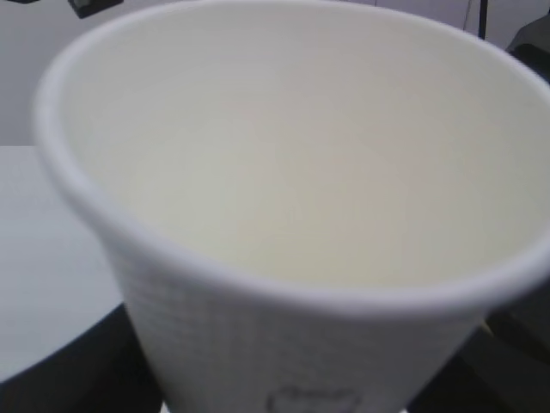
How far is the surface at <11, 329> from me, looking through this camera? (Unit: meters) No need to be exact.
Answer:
0.36 meters
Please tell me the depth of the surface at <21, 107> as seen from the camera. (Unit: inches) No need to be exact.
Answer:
23 inches
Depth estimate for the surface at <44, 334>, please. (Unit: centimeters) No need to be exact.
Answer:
35 centimeters
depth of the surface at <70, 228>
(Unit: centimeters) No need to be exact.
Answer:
46 centimeters
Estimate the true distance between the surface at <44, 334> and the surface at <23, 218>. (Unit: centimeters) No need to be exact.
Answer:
17 centimeters
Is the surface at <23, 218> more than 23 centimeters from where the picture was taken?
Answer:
yes
